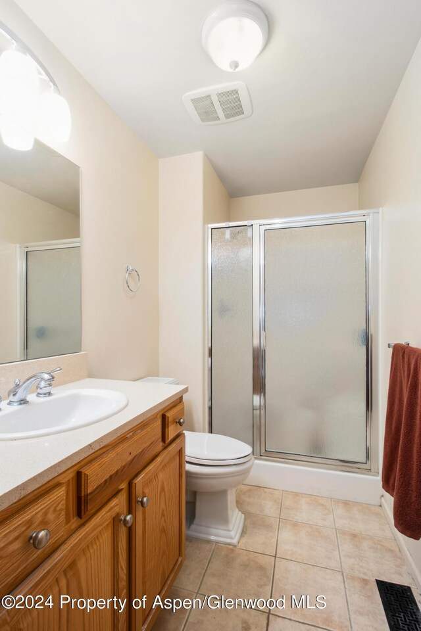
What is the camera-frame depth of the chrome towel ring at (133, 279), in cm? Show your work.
Opposite edges: (132, 266), (132, 293)
True size across the view ≈ 16.7 cm
Apparent size = 293 - 266 = 27 px
Focal length ≈ 300 px
Distance = focal length · true size / apparent size = 300 · 16.7 / 27 = 185.6 cm
